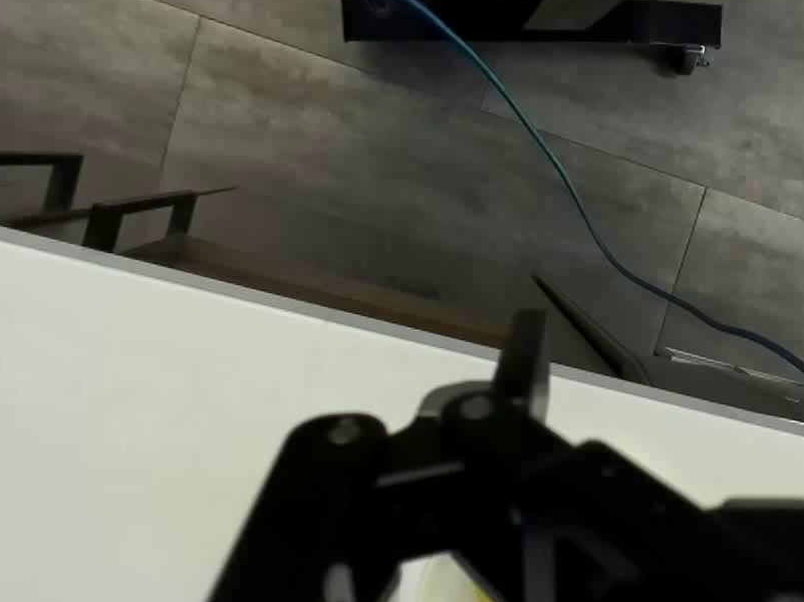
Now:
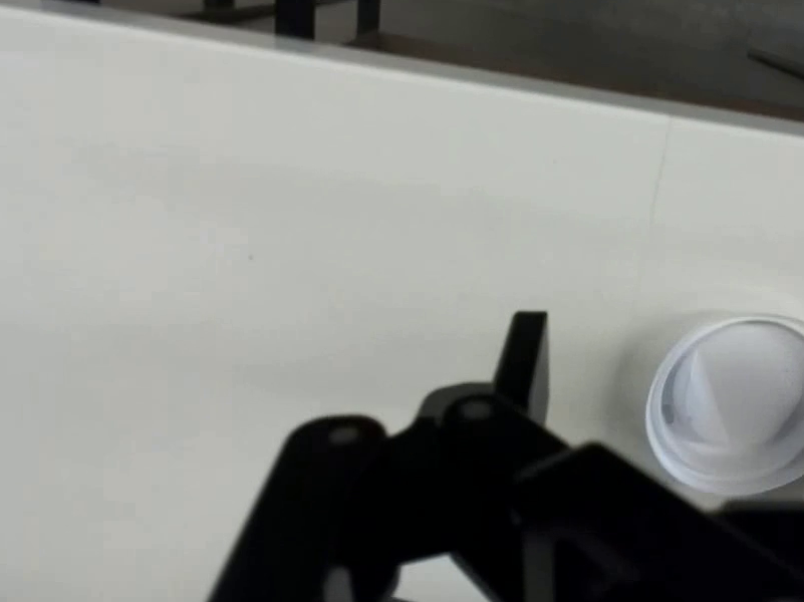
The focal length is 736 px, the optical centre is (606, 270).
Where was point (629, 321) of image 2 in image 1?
hidden
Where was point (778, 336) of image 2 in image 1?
hidden
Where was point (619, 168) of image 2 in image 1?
[279, 353]
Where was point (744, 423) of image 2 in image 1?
hidden
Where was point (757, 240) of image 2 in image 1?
[369, 406]
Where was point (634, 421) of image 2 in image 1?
hidden
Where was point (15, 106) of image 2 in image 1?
out of view
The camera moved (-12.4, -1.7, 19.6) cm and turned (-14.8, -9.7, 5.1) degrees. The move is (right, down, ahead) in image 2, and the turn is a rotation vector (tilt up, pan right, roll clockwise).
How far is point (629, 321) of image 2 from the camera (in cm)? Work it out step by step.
Match in image 1: hidden, so can't triangulate
Depth by eye ≈ 29.9 cm
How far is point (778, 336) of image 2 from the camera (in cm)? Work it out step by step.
Match in image 1: hidden, so can't triangulate
Depth by eye ≈ 30.4 cm
